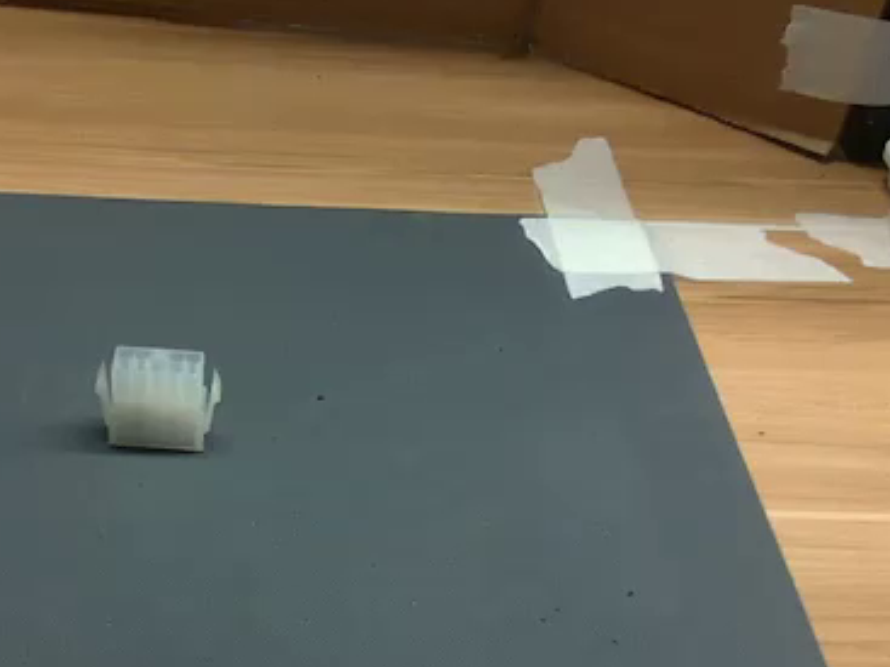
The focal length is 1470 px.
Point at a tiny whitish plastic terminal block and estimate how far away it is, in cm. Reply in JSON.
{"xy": [156, 396], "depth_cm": 36.5}
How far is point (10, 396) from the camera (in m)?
0.387
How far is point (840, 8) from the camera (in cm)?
49.6
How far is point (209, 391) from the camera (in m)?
0.371
